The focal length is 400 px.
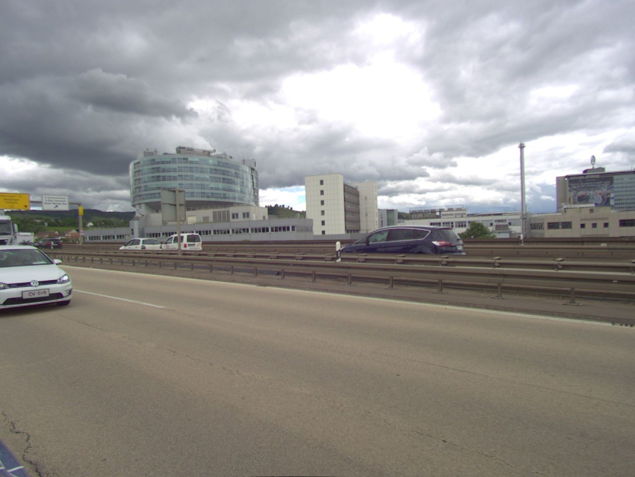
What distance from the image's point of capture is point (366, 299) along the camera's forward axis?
9.28 metres

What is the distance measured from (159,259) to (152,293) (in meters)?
7.20

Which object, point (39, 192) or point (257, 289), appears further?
point (39, 192)

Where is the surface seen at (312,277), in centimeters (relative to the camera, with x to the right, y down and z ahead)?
(-18, 123, 1290)

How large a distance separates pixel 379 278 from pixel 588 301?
4.93 metres

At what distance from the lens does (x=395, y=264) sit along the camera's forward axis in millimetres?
11712

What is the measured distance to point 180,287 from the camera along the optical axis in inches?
468

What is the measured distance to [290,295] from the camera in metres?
10.0

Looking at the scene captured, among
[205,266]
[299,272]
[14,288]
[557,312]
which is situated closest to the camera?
[557,312]

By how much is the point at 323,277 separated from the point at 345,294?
2.78 metres

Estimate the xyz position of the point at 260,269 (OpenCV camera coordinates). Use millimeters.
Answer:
(-2132, 1111, 14673)

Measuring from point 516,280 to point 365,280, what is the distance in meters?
4.32

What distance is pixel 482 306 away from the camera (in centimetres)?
821

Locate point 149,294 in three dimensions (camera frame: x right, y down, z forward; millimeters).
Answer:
(-4527, 1458, 10410)

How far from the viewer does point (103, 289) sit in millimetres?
11669

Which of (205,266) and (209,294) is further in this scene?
(205,266)

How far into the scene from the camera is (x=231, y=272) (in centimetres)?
1536

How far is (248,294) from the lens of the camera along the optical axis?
1019cm

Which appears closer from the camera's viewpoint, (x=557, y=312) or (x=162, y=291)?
(x=557, y=312)

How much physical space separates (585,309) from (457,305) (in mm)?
2152

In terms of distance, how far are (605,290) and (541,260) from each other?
1333mm

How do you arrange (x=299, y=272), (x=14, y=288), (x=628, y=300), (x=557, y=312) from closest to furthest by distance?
(x=557, y=312)
(x=628, y=300)
(x=14, y=288)
(x=299, y=272)

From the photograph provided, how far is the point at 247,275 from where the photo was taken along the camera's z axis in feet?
46.4
